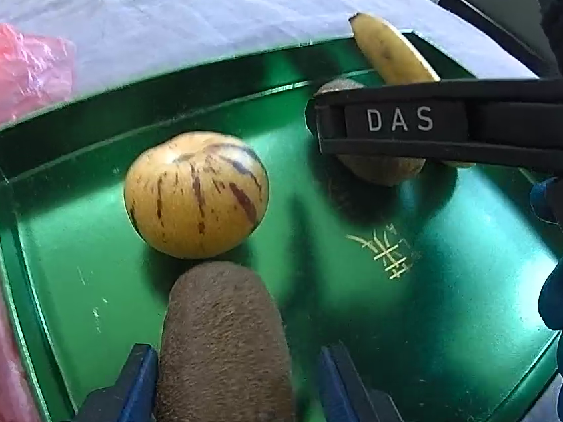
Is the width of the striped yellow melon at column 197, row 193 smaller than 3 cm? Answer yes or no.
No

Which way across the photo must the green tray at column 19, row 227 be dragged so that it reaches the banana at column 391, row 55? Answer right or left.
Right

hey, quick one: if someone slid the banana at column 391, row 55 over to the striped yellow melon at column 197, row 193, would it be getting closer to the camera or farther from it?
Closer

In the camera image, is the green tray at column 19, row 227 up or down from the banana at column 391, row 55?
Down

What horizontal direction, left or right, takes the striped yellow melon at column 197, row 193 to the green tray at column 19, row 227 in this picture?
Left

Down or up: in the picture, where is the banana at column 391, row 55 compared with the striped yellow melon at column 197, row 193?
Up

